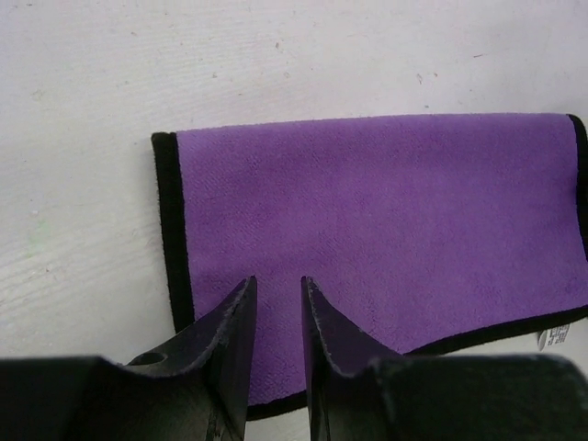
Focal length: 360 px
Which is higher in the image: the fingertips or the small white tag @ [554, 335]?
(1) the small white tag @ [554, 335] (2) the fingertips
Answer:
(2) the fingertips
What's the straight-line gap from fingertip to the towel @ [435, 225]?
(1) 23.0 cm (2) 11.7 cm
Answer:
(2) 11.7 cm
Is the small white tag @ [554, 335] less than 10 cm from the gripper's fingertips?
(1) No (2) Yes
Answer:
(1) No
